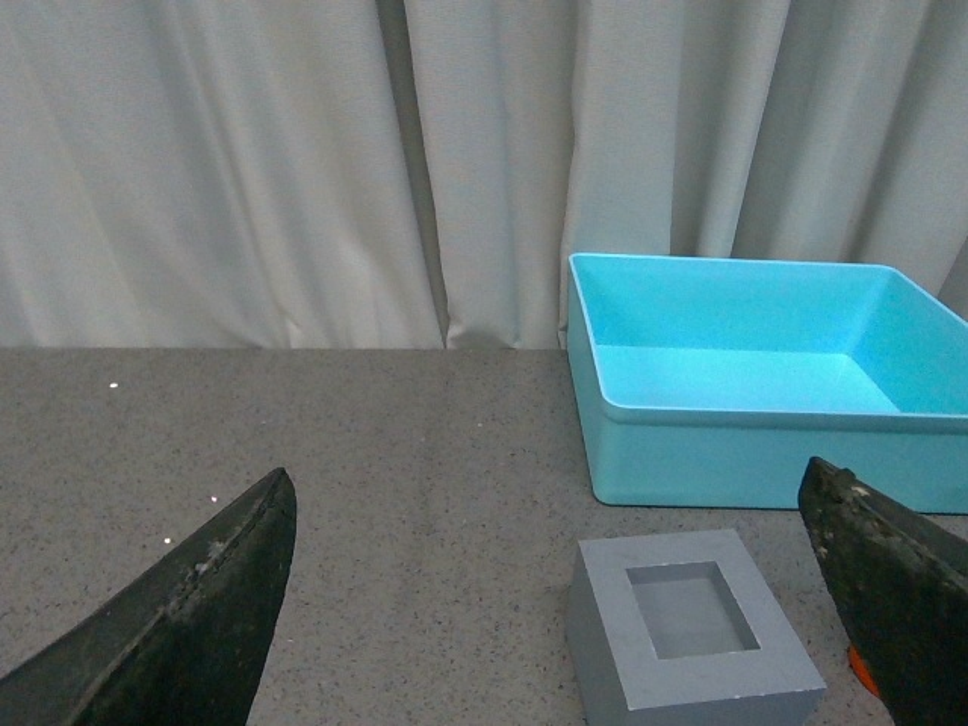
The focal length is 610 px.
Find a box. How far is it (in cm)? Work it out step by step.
Position in the image: (681, 634)
Endpoints: (566, 628), (791, 628)
Apparent size = 791 − 566 = 225 px
Physical size ≈ 11.8 cm
Depth = focal length × physical size ÷ apparent size = 610 × 11.8 ÷ 225 = 32.0 cm
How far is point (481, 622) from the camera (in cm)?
36.8
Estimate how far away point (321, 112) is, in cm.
50.0
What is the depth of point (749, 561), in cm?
31.5
